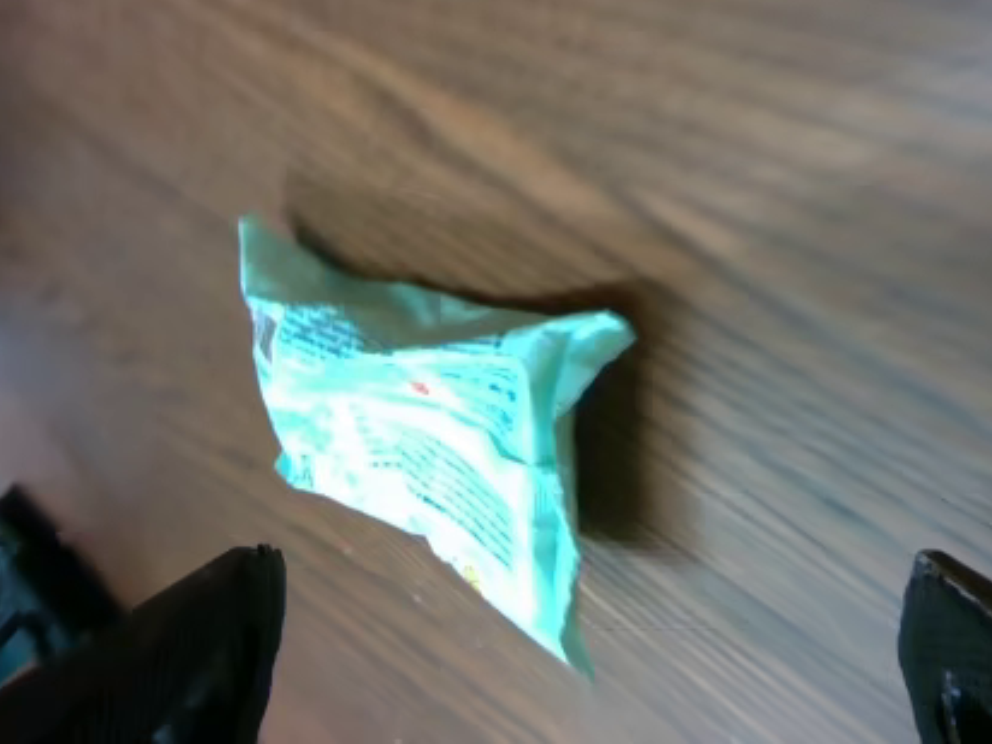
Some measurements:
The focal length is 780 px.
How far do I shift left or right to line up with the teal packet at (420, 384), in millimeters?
Should be 37 mm left.
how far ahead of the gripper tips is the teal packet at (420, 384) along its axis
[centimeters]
Roughly 7.6 cm.
